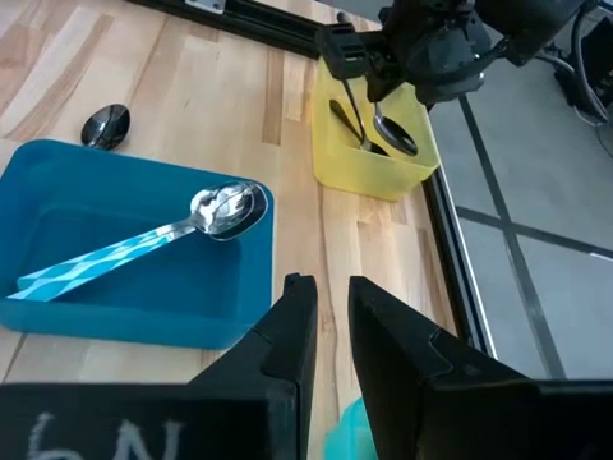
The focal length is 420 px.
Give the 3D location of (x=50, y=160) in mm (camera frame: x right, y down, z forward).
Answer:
(-188, -51, 301)

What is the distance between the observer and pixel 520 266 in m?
1.82

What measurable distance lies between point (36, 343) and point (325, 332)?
0.700ft

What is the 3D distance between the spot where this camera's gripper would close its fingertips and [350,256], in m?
0.31

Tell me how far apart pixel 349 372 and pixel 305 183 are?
0.20 m

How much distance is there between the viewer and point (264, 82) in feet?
1.75

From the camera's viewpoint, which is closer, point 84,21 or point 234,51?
point 84,21

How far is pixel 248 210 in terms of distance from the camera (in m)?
0.32

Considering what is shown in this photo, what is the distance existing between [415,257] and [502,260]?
1541 millimetres

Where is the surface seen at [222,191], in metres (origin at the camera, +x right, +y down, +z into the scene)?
(-0.064, -0.030, 0.320)

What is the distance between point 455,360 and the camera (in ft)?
0.21

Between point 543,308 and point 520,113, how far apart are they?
1554 millimetres

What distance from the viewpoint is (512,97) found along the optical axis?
2821 mm

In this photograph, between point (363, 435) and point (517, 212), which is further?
point (517, 212)

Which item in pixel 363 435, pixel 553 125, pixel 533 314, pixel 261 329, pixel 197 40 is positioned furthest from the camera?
pixel 553 125

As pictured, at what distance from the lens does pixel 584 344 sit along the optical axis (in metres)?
1.67

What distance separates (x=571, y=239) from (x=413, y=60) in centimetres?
210.7

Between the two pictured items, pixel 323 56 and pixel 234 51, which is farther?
pixel 234 51

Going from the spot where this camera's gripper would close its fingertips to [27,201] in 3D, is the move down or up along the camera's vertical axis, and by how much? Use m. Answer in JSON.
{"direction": "up", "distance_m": 0.039}

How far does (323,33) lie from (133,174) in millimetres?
215

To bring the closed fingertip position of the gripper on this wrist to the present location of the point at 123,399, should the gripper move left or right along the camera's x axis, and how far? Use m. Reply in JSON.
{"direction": "left", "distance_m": 0.025}

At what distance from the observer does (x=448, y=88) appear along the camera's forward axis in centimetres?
37.0

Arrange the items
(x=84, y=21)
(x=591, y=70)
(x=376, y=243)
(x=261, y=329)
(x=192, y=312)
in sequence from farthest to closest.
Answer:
(x=591, y=70)
(x=84, y=21)
(x=376, y=243)
(x=192, y=312)
(x=261, y=329)

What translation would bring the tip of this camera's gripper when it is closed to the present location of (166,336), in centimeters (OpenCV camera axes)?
(-10.6, 5.6, 17.7)

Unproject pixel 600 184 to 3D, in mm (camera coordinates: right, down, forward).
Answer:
(1776, -273, 2507)

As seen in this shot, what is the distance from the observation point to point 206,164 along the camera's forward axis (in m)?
0.42

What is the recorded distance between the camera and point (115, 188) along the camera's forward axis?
0.33m
